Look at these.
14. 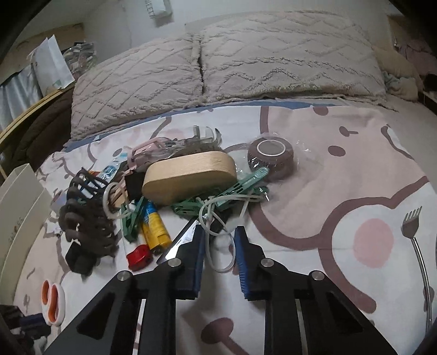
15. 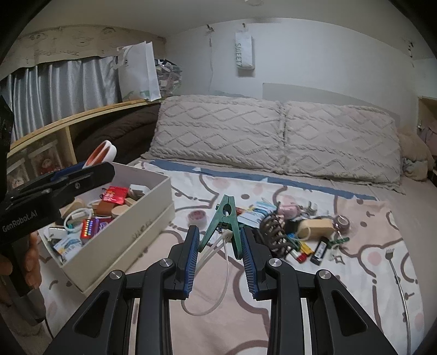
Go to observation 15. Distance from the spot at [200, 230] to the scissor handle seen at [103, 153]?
0.285 meters
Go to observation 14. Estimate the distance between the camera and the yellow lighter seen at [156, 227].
0.136 meters
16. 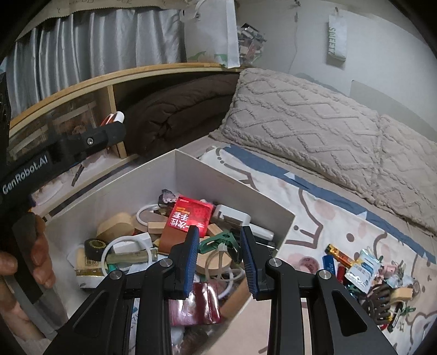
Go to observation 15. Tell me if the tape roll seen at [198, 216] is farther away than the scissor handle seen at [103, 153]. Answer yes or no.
Yes
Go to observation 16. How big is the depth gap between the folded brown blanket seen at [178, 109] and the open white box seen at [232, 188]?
0.189 meters
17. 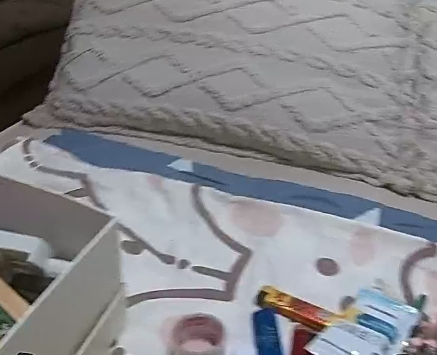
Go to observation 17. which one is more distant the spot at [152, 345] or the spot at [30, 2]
The spot at [30, 2]
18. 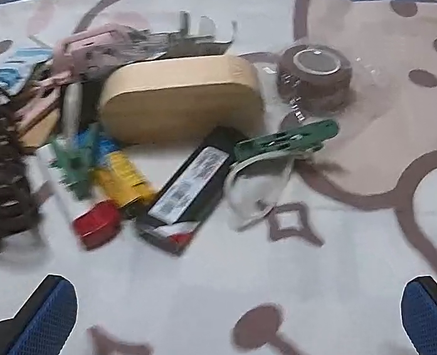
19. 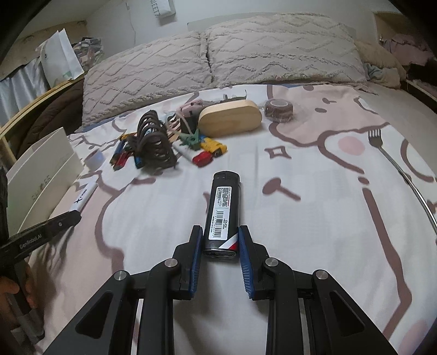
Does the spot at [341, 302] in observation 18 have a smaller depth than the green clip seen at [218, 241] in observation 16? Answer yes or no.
No
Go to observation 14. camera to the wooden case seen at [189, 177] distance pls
0.134 meters
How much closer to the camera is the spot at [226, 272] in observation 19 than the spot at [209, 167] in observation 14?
0.032 meters
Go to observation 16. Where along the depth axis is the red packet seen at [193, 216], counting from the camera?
0.268 meters
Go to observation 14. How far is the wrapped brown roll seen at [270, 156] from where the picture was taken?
0.149 meters
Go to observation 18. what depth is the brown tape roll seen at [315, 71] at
0.219 meters
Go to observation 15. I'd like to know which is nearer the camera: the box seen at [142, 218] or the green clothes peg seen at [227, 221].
The green clothes peg
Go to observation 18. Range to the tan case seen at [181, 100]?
0.194 meters
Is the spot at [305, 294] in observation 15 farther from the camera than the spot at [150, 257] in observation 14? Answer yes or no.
No
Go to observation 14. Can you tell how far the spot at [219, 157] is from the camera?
0.138 meters
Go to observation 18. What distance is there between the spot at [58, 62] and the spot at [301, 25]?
0.181 meters
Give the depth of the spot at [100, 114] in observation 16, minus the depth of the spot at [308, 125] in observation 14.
0.221 meters
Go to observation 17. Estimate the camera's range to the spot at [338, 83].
0.599 meters
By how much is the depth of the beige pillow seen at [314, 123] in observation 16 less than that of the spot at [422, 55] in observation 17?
0.126 meters
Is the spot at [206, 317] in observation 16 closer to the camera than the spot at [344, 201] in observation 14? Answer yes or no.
No
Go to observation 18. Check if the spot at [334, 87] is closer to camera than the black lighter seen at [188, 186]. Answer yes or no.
No
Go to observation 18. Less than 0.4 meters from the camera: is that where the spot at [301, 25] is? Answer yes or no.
Yes
